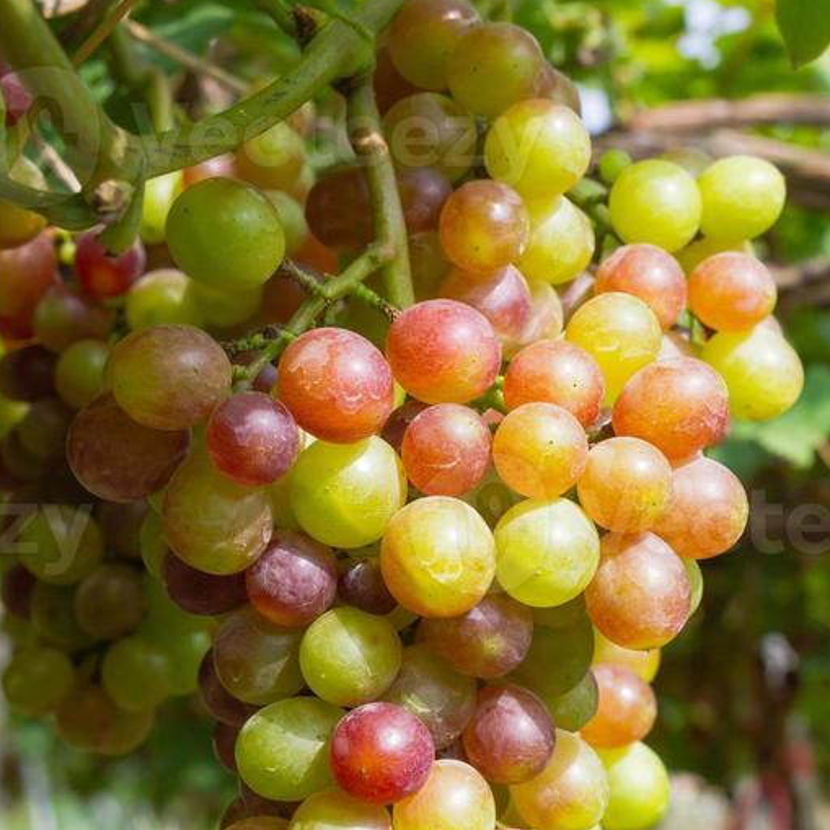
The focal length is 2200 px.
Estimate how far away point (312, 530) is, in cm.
40.8
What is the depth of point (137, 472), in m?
0.416
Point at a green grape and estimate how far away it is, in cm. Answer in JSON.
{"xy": [225, 235], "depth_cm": 41.6}
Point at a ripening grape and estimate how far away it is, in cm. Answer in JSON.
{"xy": [214, 519], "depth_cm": 40.0}
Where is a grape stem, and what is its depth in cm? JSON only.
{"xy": [380, 191], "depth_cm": 42.0}
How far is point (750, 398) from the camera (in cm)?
47.1
